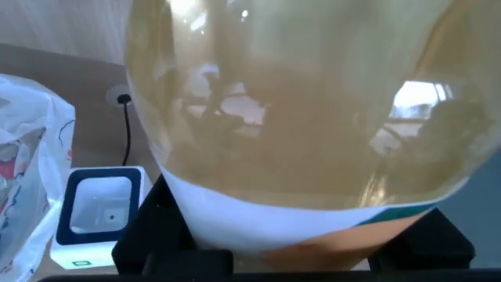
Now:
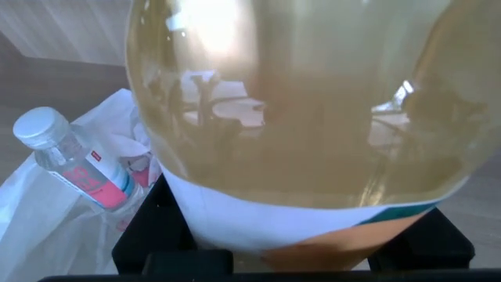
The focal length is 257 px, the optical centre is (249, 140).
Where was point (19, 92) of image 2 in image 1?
out of view
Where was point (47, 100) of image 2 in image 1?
out of view
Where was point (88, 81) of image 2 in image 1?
out of view
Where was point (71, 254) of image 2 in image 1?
out of view
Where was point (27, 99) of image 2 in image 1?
out of view
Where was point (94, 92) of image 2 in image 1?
out of view
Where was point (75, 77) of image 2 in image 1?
out of view
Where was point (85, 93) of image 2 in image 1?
out of view
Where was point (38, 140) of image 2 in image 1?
out of view
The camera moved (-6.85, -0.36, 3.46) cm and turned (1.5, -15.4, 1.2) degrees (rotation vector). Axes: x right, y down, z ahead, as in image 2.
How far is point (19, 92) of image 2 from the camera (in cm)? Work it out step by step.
Same point in image 1: out of view, so can't triangulate
Depth ~ 52.2 cm
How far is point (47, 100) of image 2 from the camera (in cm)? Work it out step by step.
Same point in image 1: out of view, so can't triangulate
Depth ~ 50.6 cm
